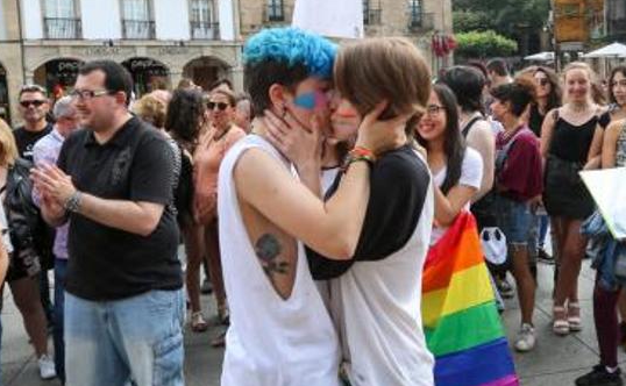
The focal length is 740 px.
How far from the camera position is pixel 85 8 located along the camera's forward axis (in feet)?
107

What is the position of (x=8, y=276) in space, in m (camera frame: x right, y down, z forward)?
(-1.85, 0.51, 4.51)

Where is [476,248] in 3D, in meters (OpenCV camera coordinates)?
(0.71, 0.24, 3.19)

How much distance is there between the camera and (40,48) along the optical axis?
103ft

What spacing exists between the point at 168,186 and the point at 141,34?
32402mm

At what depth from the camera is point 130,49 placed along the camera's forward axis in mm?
33306

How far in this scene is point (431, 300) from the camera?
3025mm

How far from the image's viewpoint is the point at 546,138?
549 cm

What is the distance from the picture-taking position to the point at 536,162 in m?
5.00

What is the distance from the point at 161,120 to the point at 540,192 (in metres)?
2.83

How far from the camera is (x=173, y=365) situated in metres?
3.10

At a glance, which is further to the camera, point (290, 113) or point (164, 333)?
point (164, 333)

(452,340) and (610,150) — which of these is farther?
(610,150)

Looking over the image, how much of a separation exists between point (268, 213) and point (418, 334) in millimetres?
567

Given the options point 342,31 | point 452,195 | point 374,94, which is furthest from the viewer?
point 452,195

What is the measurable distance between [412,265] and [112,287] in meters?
1.49

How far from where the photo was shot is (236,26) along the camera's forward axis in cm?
3654

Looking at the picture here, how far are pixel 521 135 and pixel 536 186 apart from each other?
0.36m

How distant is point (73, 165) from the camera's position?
315cm

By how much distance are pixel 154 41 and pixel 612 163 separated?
31357 millimetres

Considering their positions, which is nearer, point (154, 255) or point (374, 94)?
point (374, 94)

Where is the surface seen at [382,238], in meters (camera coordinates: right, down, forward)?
(0.17, 0.11, 1.82)

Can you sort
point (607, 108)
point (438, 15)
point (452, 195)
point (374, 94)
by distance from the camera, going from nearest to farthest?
point (374, 94)
point (452, 195)
point (607, 108)
point (438, 15)
